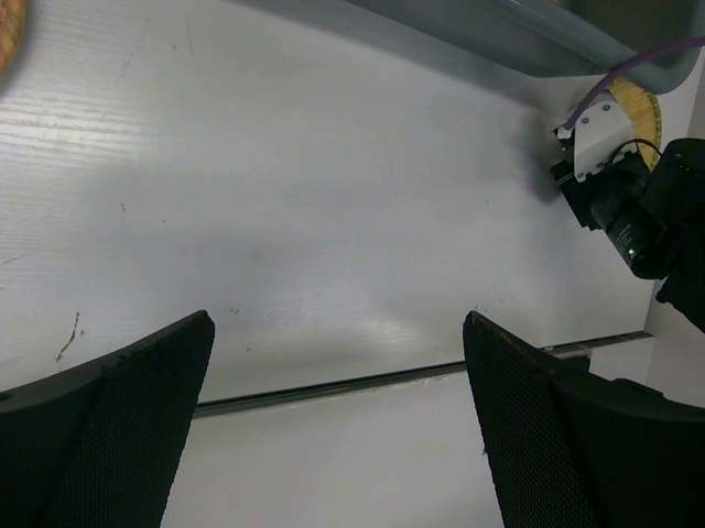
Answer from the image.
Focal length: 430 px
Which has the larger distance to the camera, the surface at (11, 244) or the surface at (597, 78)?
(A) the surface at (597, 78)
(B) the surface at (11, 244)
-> (A) the surface at (597, 78)
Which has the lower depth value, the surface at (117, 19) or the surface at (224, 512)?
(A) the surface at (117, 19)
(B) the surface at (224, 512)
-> (A) the surface at (117, 19)
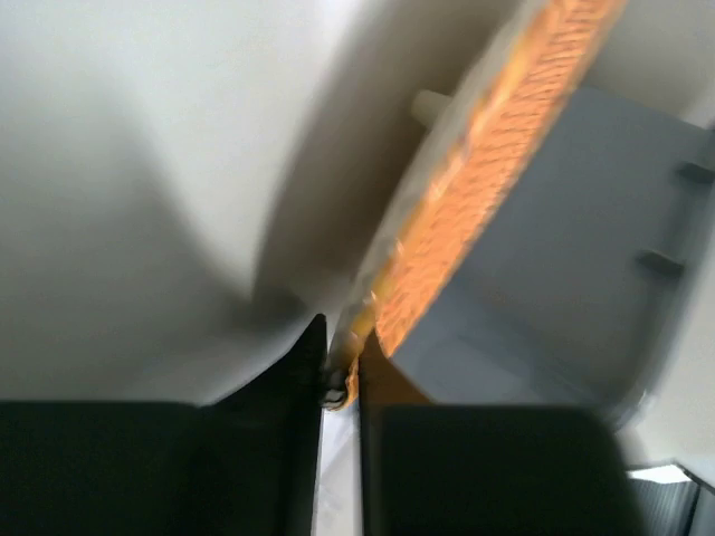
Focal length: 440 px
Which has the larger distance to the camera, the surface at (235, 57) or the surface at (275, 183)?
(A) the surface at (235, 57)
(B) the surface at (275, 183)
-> (B) the surface at (275, 183)
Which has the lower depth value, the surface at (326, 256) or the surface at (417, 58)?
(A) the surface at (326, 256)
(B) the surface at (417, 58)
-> (B) the surface at (417, 58)
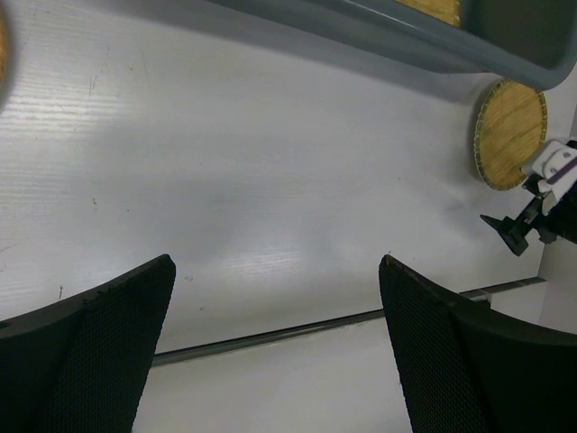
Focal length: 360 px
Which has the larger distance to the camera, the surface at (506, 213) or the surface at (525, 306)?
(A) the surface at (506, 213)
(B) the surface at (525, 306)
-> (B) the surface at (525, 306)
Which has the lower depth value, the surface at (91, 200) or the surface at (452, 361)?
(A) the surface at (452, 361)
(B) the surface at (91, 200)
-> (A) the surface at (452, 361)
